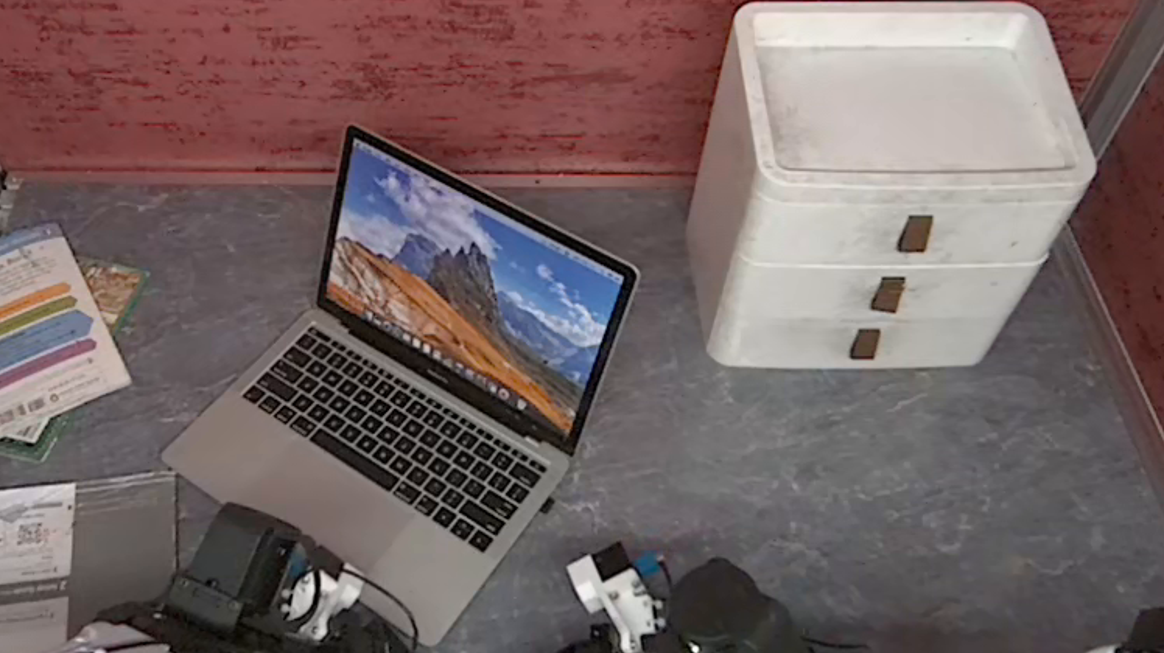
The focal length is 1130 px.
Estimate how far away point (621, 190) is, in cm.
124.6
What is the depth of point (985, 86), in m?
0.99
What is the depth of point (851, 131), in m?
0.94
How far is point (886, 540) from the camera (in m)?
0.97
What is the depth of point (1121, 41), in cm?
111.4
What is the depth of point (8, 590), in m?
0.92
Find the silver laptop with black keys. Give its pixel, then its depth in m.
(459, 347), 1.023 m
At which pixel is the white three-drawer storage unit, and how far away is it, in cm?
(870, 185), 89.6 cm
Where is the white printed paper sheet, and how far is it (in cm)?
(8, 597), 91.6 cm
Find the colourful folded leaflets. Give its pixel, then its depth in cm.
(13, 335), 108.2 cm
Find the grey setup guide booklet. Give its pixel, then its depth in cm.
(123, 530), 95.6 cm
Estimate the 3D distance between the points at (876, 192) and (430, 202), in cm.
37.0
